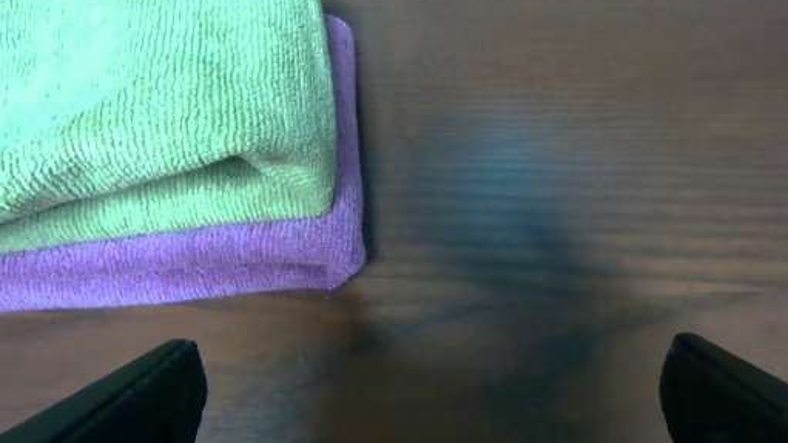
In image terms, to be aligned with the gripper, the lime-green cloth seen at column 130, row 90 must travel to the right.
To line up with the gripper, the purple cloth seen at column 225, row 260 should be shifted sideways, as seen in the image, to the right.
